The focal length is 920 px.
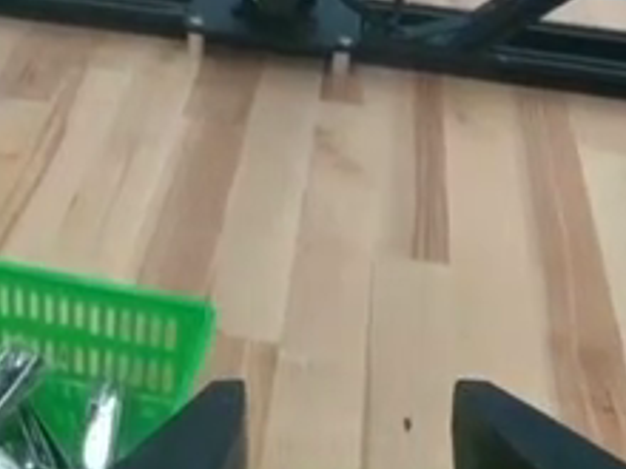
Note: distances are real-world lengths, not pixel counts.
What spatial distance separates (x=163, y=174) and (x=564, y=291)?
24.4 centimetres

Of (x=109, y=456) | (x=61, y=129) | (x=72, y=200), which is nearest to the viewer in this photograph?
(x=109, y=456)

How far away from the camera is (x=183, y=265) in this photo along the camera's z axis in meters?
0.498

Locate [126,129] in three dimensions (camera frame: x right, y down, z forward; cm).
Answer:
(-12.0, -6.8, 59.1)

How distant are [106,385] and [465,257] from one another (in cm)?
22.0

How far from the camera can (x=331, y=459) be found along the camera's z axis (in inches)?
16.13

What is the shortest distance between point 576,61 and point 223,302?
36.0cm

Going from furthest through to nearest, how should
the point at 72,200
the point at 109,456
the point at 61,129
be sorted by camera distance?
the point at 61,129 > the point at 72,200 > the point at 109,456

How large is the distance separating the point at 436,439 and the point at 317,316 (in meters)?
0.092

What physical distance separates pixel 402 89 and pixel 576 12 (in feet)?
0.634

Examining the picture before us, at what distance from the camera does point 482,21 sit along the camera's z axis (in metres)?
0.670

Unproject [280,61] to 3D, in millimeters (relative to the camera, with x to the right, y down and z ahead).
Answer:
(-25, -127, 682)

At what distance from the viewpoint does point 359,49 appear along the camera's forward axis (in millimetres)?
678

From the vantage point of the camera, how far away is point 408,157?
1.967 feet

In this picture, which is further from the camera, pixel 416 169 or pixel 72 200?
pixel 416 169

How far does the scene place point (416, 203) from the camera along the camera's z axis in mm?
565

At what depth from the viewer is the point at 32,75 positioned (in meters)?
0.628

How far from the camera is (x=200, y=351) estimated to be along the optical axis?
0.378m

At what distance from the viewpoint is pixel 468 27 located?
0.675 metres

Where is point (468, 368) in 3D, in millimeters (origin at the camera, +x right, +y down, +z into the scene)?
(77, 67, 463)

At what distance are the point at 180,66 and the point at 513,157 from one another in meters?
0.241

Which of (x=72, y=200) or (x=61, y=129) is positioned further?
(x=61, y=129)
